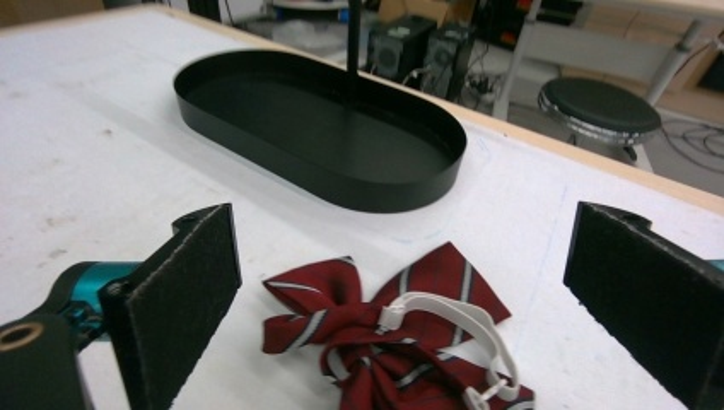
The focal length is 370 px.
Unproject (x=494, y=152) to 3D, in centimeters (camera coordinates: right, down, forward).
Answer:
(12.8, -5.0, 35.7)

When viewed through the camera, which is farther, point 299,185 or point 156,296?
point 299,185

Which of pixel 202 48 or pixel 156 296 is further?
pixel 202 48

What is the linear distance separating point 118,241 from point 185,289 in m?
0.211

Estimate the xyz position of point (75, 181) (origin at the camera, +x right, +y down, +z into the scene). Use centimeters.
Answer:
(-21.6, -1.7, 27.9)

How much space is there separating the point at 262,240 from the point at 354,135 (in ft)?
0.500

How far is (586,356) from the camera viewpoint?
0.208 m

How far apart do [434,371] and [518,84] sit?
90.28 inches

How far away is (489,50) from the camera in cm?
251.0

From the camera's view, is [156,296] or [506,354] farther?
[506,354]

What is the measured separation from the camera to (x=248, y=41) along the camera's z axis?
0.576 m

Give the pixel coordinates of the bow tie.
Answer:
(367, 328)

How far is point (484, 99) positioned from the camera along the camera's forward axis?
1921 millimetres

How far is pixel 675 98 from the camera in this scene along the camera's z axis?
6.598 feet

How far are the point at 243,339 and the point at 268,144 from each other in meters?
0.148

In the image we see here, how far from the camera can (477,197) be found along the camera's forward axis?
0.305 metres

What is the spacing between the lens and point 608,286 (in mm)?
83

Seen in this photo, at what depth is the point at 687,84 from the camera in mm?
1955
